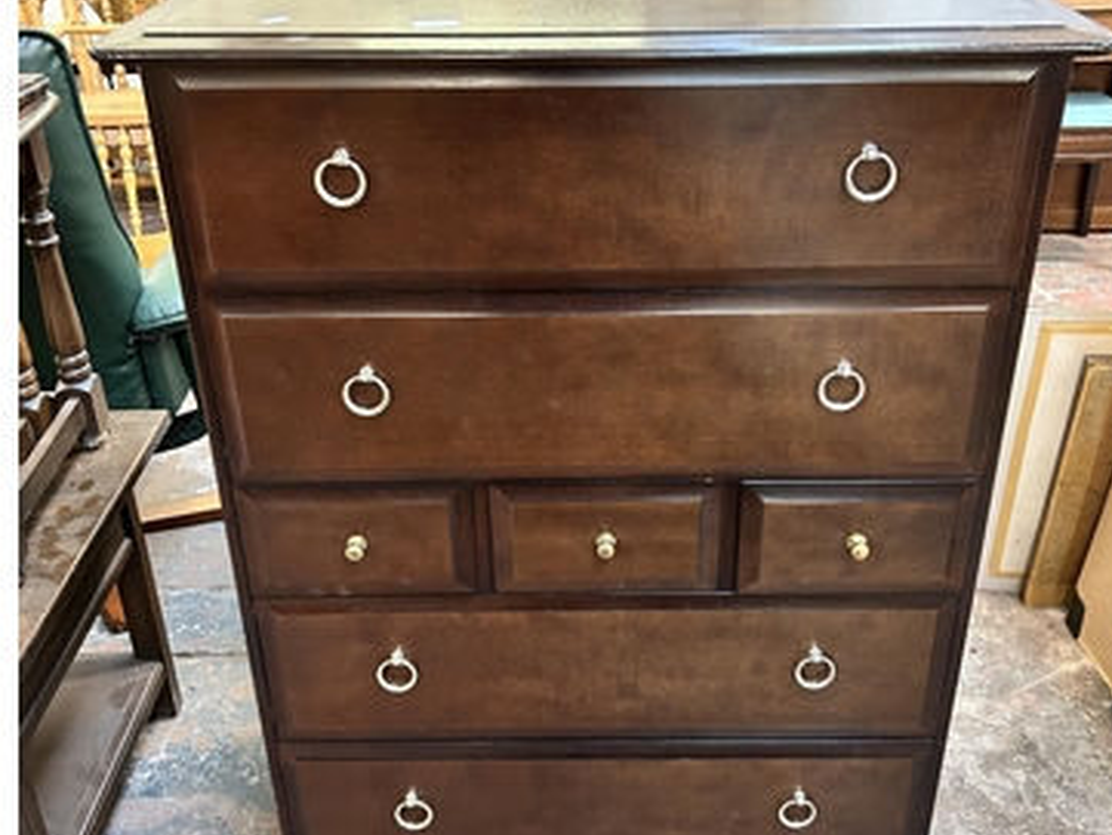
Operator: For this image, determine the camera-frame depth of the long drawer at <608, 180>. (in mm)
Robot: 1259 millimeters
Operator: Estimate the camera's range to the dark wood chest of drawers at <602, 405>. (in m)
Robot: 1.351 meters
